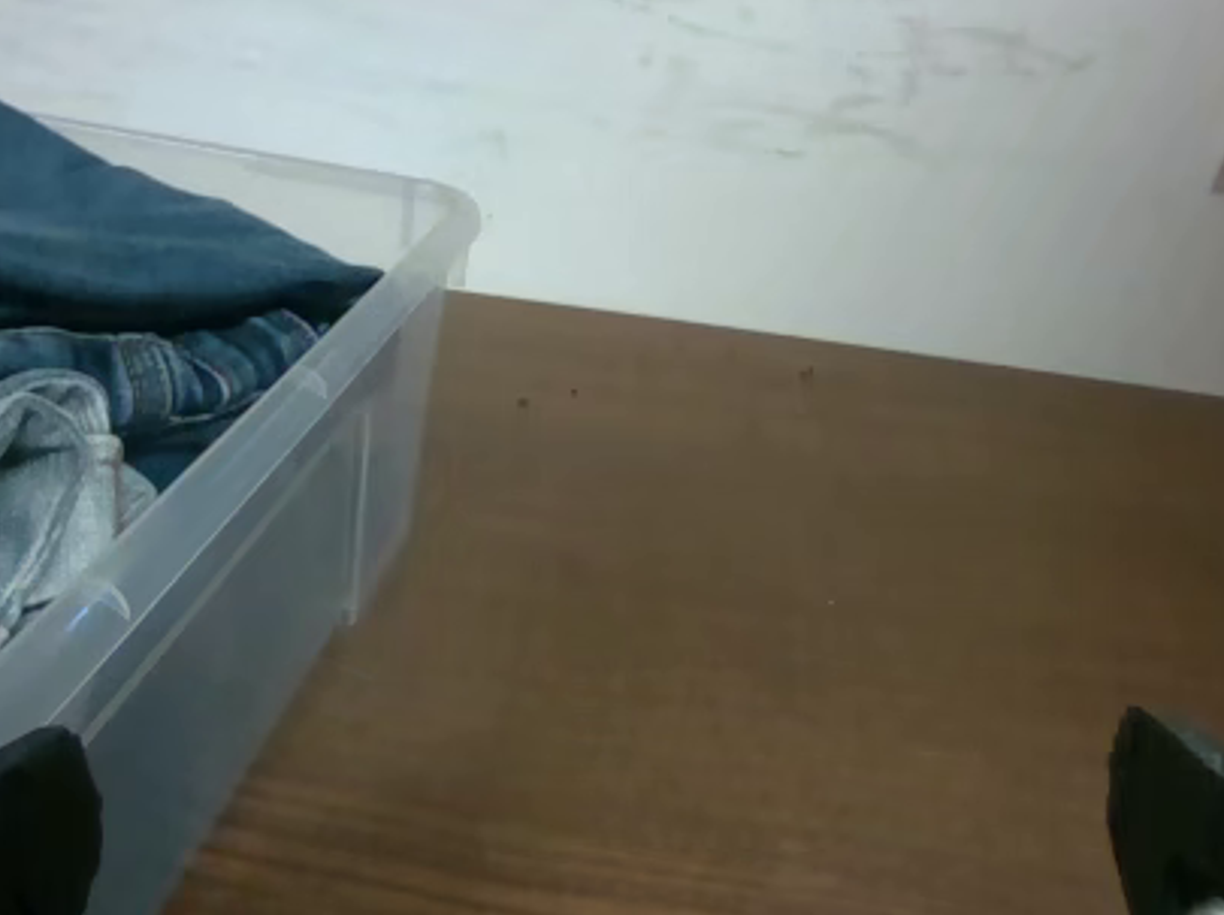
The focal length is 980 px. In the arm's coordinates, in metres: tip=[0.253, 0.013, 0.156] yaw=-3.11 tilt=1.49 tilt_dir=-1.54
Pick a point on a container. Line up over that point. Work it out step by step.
Container: at (125, 662)
Where the gripper would land: below the picture
Offset right in the picture ≈ -0.067 m
Offset up in the picture ≈ 0.054 m
Picture right, in the arm's axes = (cos(yaw), sin(yaw)) = (cos(-3.11), sin(-3.11)) = (-1.000, -0.032)
Picture up, in the arm's axes = (-sin(yaw), cos(yaw)) = (0.032, -1.000)
Move = offset right × picture right + offset up × picture up = -0.067 × (-1.000, -0.032) + 0.054 × (0.032, -1.000) = (0.069, -0.052) m
Goal = tip + move = (0.253, 0.013) + (0.069, -0.052) = (0.322, -0.039) m
Distance to move = √(0.069² + (-0.052)²) = 0.086 m
Lined up before moving (within 0.02 m)? 0.086 ≥ 0.02, so no
